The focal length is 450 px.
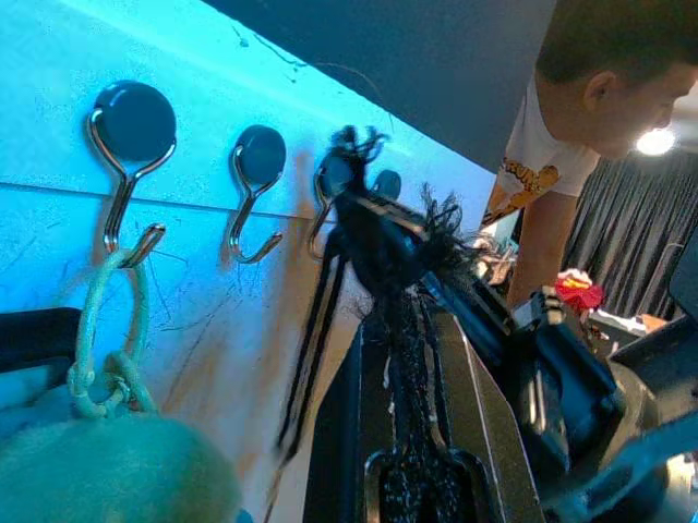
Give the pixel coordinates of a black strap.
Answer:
[316,327]

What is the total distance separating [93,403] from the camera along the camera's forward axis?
98 millimetres

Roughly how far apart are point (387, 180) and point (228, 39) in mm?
102

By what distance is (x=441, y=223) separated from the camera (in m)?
0.109

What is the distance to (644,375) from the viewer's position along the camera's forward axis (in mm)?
135

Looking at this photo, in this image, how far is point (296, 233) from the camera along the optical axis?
0.545 ft

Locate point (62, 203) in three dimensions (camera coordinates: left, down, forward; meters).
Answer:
(0.065, -0.013, 0.098)

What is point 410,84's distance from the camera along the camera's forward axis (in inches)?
7.79

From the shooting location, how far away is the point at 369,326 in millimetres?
89

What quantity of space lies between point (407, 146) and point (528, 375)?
12.8cm

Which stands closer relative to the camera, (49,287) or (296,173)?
(49,287)

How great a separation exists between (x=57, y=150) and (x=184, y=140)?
0.101ft

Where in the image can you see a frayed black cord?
[406, 272]

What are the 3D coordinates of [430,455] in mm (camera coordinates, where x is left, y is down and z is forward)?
(-12, 29, 65)

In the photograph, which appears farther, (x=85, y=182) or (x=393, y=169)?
(x=393, y=169)

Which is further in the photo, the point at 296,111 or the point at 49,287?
the point at 296,111

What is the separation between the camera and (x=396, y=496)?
63mm

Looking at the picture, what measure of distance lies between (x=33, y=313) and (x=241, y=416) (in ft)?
0.323

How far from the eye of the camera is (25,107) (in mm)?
87
